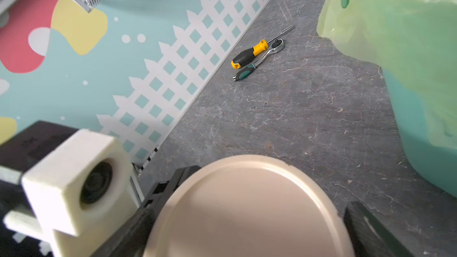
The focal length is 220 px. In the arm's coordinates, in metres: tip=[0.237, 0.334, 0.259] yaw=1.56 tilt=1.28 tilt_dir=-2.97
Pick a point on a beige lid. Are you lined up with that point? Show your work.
Beige lid: pixel (248, 233)
Where the gripper would land if lowered vertically: (246, 225)
Gap right in the image ≈ 0.005 m
Gap up in the image ≈ -0.006 m
Image right, in the arm's axes = (cos(yaw), sin(yaw)) = (cos(1.56), sin(1.56)) = (0.011, 1.000)
Image up, in the arm's axes = (-sin(yaw), cos(yaw)) = (-1.000, 0.011)
Move = gap right · image right + gap up · image up = 0.005 · (0.011, 1.000) + (-0.006) · (-1.000, 0.011) = (0.006, 0.005) m
Goal = tip + move = (0.237, 0.334) + (0.006, 0.005) = (0.243, 0.339) m
Length of the move = √(0.006² + 0.005²) = 0.008 m
Lined up (within 0.02 m)? 0.008 < 0.02, so yes
